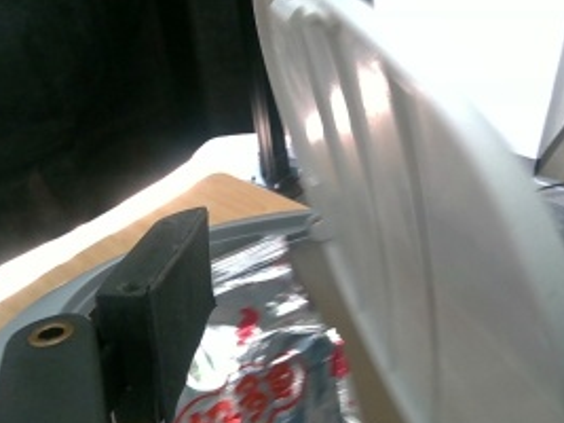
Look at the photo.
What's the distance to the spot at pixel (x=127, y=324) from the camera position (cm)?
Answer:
7.0 cm
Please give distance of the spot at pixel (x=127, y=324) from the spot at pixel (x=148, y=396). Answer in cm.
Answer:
1.2 cm
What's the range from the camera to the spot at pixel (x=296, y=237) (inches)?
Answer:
9.0 in
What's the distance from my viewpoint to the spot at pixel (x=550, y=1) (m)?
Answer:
1.375 m
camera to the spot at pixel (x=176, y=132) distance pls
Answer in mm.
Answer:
1635 mm
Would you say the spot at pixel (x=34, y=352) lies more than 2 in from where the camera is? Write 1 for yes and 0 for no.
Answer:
1
